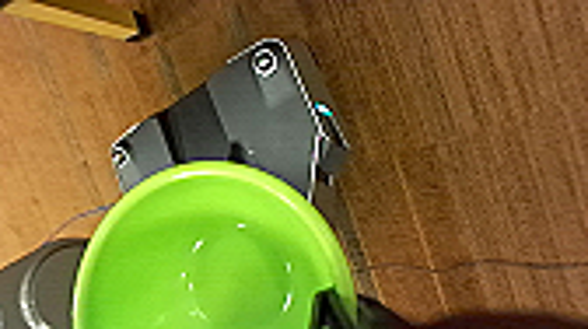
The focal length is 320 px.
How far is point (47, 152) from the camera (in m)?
1.460
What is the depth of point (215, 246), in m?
0.188
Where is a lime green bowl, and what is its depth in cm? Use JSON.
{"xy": [211, 257], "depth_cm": 18.8}
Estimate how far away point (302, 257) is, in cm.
16.9
